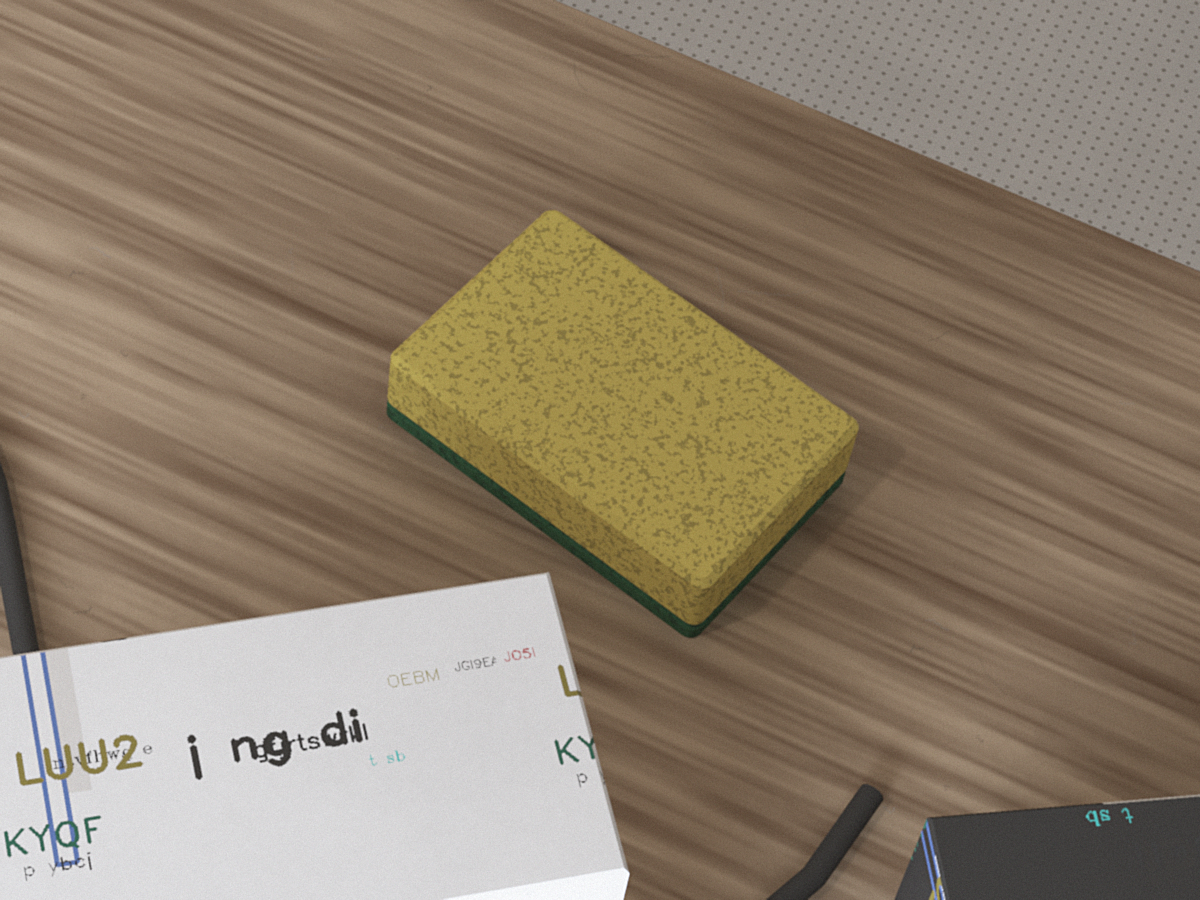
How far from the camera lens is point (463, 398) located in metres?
0.849

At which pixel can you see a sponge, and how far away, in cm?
[620,421], 85.0 cm

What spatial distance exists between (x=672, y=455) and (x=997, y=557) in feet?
0.316

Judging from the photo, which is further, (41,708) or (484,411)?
(484,411)

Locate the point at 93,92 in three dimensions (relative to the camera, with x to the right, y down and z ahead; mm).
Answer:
(-146, -103, 930)

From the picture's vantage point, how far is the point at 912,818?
2.710ft

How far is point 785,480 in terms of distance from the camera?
2.772ft

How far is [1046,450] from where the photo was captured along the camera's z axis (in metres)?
0.893

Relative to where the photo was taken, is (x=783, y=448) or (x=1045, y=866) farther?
(x=783, y=448)

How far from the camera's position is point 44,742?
1.867 feet

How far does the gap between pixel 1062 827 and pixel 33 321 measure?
33.1 cm

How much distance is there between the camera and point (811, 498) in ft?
2.822

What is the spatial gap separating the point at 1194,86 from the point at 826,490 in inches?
38.58

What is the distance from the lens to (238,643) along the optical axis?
1.915 ft

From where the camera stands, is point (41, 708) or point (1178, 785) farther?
point (1178, 785)

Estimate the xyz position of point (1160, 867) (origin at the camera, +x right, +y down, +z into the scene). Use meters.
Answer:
(0.123, 0.092, 0.709)

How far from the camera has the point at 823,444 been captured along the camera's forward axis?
2.797ft

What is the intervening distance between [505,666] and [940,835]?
6.26 inches
